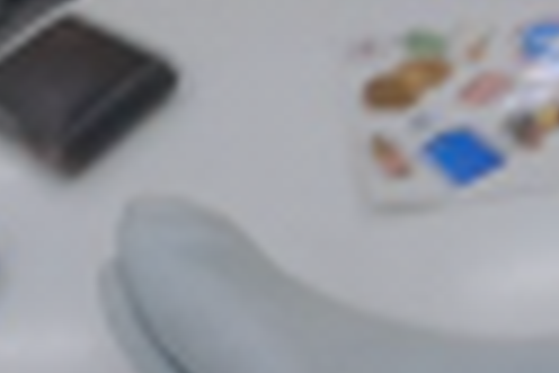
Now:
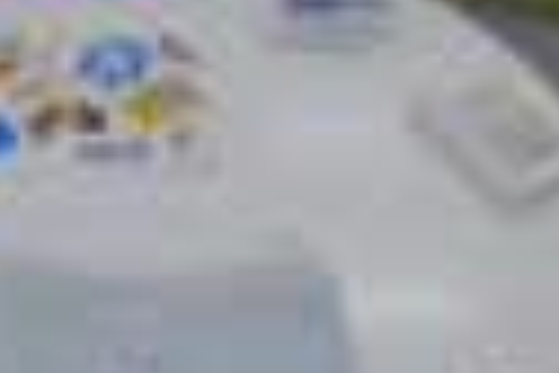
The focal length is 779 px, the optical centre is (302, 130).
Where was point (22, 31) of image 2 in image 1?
[426, 22]
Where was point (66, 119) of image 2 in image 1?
[548, 119]
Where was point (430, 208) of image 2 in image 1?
out of view
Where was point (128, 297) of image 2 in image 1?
out of view
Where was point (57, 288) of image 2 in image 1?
out of view
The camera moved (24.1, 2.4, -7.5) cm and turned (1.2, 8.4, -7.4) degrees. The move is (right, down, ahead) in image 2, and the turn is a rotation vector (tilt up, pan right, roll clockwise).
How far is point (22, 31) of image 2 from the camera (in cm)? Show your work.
Same point in image 1: (426, 22)
Lens distortion: too large to triangulate
Depth by eye ≈ 60.0 cm
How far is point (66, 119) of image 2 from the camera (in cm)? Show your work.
Same point in image 1: (548, 119)
Lens distortion: too large to triangulate
Depth by eye ≈ 52.8 cm
